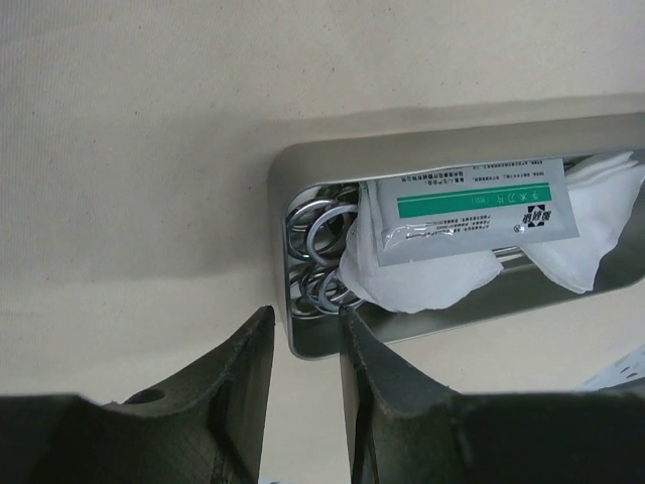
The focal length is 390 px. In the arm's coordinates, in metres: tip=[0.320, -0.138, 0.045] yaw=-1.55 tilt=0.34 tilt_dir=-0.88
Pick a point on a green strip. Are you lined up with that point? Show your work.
Green strip: pixel (450, 202)
Where the gripper would land: (295, 274)
Offset right in the image ≈ 0.059 m
Offset up in the image ≈ 0.033 m
Image right, in the arm's axes = (cos(yaw), sin(yaw)) = (cos(-1.55), sin(-1.55)) = (0.021, -1.000)
Image up, in the arm's axes = (-sin(yaw), cos(yaw)) = (1.000, 0.021)
Move = offset right · image right + offset up · image up = 0.059 · (0.021, -1.000) + 0.033 · (1.000, 0.021) = (0.034, -0.058) m
Goal = tip + move = (0.320, -0.138) + (0.034, -0.058) = (0.354, -0.196) m
Length of the move = √(0.034² + (-0.058)²) = 0.067 m
Lined up (within 0.02 m)? 0.067 ≥ 0.02, so no
